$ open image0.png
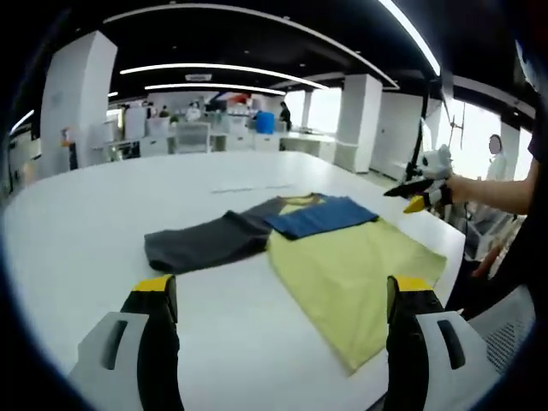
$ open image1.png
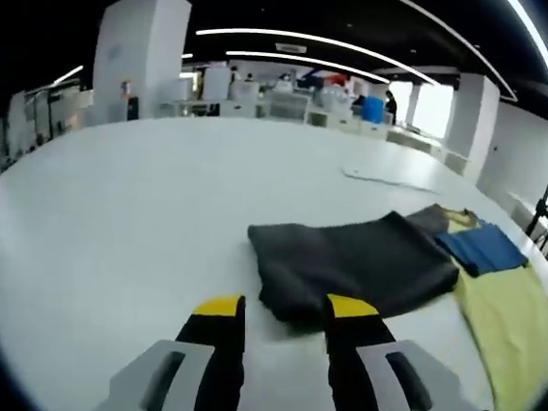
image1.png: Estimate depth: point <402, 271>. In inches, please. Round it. 6 inches
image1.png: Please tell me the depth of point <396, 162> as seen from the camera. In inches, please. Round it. 22 inches
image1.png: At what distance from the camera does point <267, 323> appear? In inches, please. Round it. 5 inches
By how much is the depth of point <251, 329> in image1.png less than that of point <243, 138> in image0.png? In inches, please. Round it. 88 inches
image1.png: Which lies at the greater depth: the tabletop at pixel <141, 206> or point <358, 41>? point <358, 41>
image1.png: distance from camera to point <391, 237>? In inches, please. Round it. 8 inches
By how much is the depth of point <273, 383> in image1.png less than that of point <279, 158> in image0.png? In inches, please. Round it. 36 inches
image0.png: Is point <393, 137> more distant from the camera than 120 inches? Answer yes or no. yes
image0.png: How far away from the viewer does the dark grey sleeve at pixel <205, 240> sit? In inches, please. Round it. 12 inches
